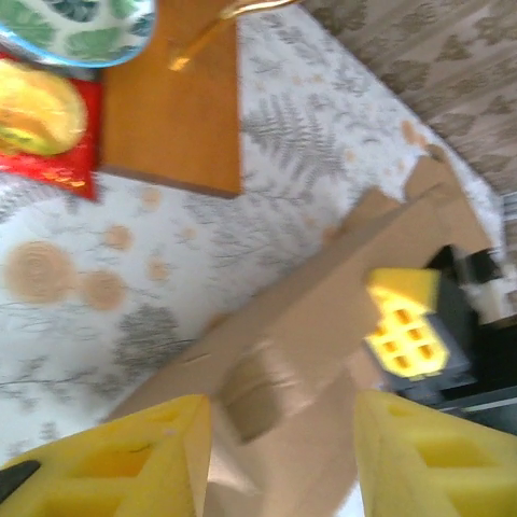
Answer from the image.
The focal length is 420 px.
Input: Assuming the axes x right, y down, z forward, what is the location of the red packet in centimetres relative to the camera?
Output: (-16.2, -8.6, 24.9)
